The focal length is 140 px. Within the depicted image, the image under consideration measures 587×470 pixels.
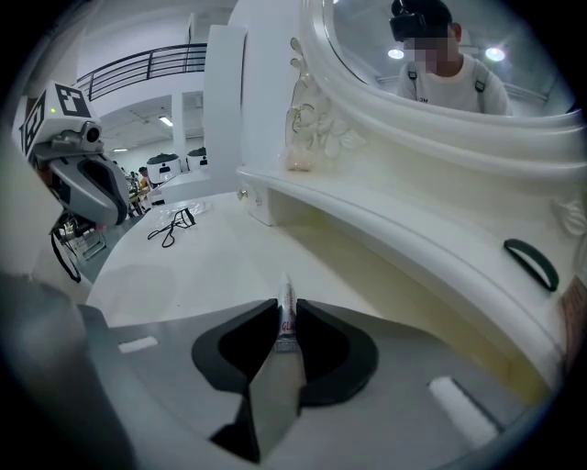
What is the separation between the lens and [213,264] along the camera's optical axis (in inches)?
6.06

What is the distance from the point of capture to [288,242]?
0.657 feet

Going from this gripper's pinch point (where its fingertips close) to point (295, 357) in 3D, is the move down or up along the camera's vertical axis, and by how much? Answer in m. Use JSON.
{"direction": "down", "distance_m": 0.055}

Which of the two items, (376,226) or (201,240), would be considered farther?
(201,240)

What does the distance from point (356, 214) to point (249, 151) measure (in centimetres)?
85.2

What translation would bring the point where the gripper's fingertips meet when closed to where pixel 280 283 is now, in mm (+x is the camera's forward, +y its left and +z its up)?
(30, 3, 0)

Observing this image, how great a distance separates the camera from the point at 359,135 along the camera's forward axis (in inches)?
6.17

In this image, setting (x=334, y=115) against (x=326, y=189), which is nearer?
(x=326, y=189)

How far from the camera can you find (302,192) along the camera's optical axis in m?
0.113

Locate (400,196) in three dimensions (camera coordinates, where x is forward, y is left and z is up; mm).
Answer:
(122, -117, 37)

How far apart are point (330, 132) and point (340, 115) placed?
1.32 inches

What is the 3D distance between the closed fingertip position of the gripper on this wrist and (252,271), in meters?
0.057

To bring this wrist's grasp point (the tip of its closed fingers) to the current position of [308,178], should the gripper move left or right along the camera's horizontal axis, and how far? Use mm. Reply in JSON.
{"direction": "right", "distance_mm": 29}

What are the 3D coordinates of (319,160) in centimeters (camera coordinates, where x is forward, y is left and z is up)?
(22.0, -5.0, 12.3)

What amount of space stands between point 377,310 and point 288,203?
0.194m

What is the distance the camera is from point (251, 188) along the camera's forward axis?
0.786 feet

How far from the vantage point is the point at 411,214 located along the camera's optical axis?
0.075 m

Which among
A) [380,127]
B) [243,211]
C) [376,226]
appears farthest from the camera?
[243,211]

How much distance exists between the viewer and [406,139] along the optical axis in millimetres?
100

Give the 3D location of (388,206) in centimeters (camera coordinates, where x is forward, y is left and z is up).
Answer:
(8.4, -6.8, 1.8)

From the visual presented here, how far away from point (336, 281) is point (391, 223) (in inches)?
3.82

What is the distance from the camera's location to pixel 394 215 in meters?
0.071

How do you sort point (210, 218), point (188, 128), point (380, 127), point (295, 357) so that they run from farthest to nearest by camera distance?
point (188, 128) > point (210, 218) > point (380, 127) > point (295, 357)

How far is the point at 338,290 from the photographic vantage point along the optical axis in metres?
0.130

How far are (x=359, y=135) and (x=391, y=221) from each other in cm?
16.4

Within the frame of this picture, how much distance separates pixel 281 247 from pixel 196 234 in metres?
0.148
